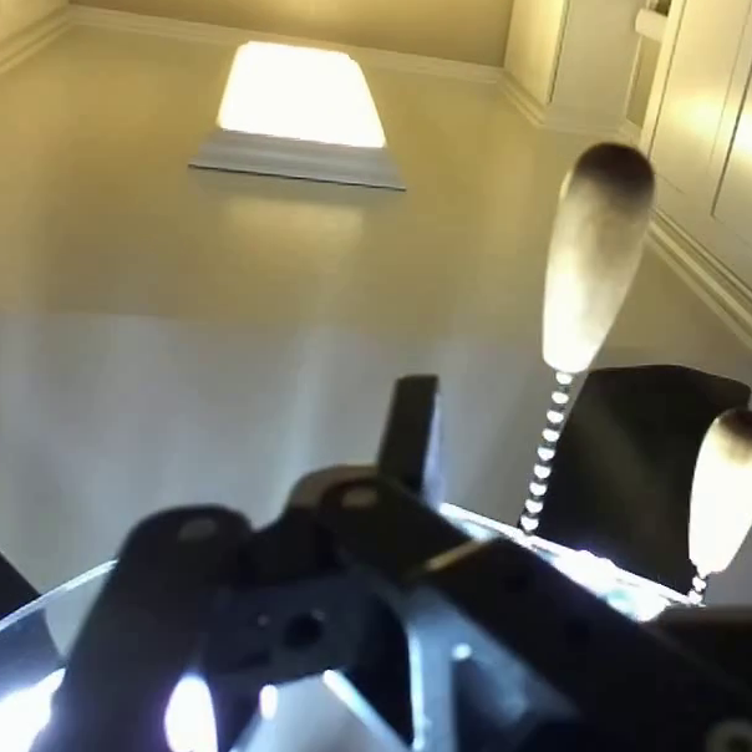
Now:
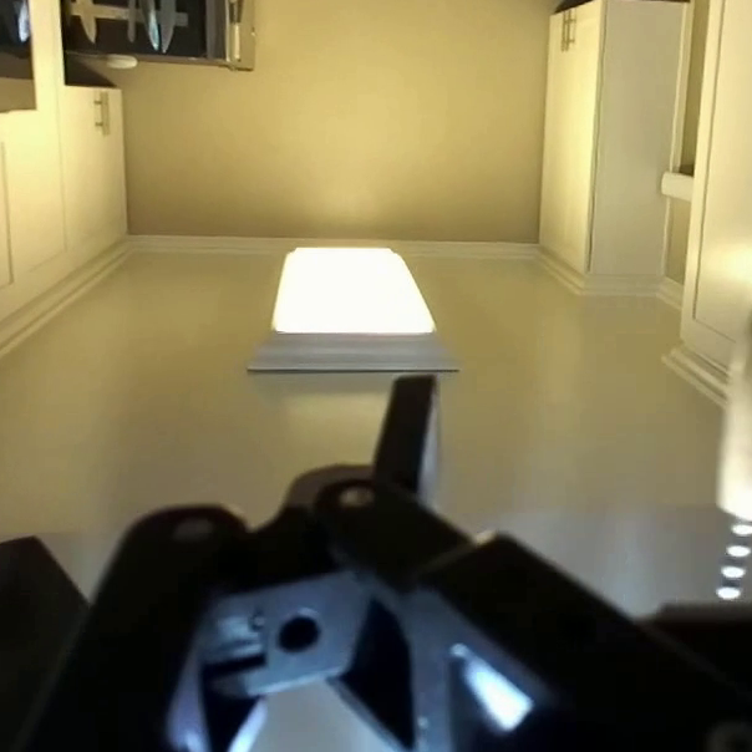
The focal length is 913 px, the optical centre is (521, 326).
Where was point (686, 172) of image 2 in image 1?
[661, 11]
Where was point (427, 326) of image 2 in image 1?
[378, 141]
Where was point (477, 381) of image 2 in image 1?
[423, 204]
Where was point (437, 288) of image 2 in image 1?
[393, 102]
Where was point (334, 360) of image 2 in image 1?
[279, 165]
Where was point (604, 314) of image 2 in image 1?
[560, 150]
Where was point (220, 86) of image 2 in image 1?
out of view
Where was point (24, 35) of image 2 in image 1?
out of view
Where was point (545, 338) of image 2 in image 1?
[498, 167]
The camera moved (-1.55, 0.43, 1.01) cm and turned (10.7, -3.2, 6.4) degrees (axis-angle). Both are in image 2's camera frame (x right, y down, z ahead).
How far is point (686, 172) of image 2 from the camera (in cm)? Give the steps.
In image 1: (661, 11)
Lens distortion: small
With the camera's turn undone = (661, 11) rotated by (-10.7, 3.2, -6.4) degrees = (680, 174)
Parallax in x = 680 - 686 = -6 px, too small to triangulate
Depth by eye ≈ 333.5 cm
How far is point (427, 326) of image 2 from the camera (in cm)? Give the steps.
In image 1: (378, 141)
Lens distortion: small
With the camera's turn undone = (378, 141) rotated by (-10.7, 3.2, -6.4) degrees = (422, 328)
Parallax in x = 422 - 427 = -5 px, too small to triangulate
Depth by eye ≈ 244.1 cm
